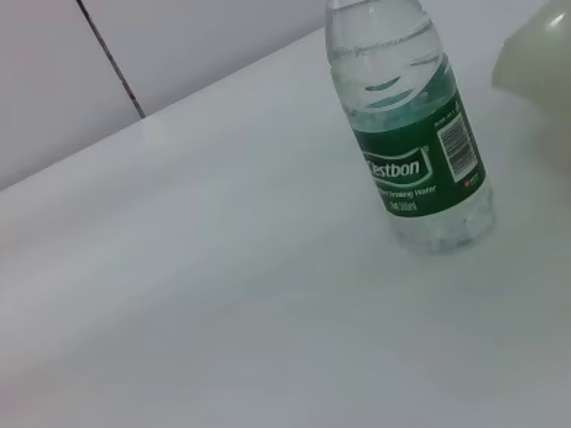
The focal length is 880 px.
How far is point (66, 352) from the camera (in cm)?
53.6
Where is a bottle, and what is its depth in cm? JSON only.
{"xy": [392, 72], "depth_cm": 43.5}
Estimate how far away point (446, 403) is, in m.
0.387
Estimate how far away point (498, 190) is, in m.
0.524
